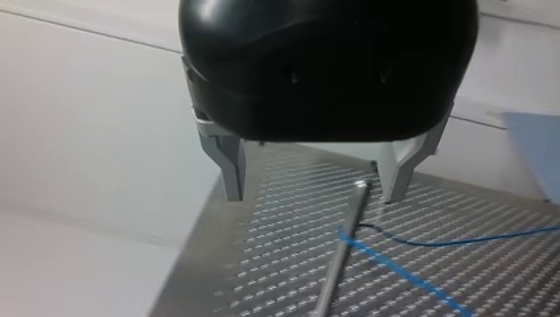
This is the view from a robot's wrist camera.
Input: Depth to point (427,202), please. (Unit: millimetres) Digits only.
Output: 641
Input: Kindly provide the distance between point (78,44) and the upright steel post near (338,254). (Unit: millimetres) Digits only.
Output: 1159
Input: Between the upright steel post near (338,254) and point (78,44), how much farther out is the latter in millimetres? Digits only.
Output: 877
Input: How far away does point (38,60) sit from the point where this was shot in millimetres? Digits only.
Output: 1186
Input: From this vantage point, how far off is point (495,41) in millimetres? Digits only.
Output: 1290
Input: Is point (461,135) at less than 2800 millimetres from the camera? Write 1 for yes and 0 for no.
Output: 1
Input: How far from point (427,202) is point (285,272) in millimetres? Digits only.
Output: 331
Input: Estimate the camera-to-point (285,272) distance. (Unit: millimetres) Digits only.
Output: 404
